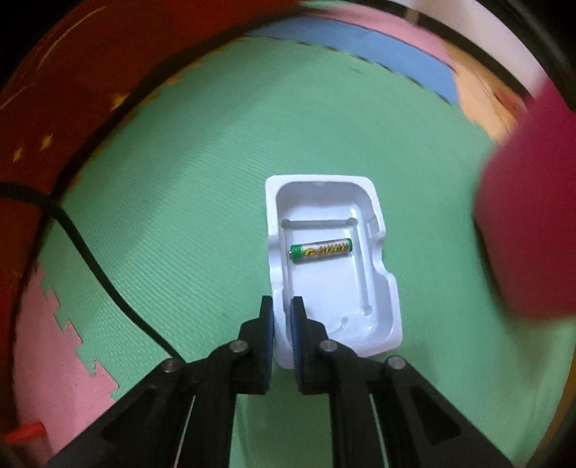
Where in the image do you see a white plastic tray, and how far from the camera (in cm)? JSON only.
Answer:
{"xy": [335, 288], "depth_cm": 13.6}

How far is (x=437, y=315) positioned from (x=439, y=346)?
0.026m

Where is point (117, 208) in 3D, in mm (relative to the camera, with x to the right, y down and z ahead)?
(-157, -37, 172)

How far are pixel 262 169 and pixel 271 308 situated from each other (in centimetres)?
11.8

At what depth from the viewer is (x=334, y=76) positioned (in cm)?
23.1

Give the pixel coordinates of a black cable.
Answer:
(90, 259)

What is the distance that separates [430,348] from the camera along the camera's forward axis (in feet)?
0.418

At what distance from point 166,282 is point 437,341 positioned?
0.708 ft

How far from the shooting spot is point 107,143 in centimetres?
20.8

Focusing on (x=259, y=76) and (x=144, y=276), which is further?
(x=259, y=76)

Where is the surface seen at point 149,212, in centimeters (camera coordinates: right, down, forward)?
(-11.3, -3.0, 16.8)

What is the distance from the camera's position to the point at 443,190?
17.0 centimetres

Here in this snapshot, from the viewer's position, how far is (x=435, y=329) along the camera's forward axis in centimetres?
13.1

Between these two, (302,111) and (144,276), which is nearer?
(144,276)

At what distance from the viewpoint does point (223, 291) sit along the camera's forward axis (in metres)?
0.147

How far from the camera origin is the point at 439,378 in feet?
0.386

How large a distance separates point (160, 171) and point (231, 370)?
0.191 m

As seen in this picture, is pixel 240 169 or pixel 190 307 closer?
pixel 190 307

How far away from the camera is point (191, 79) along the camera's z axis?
9.54 inches
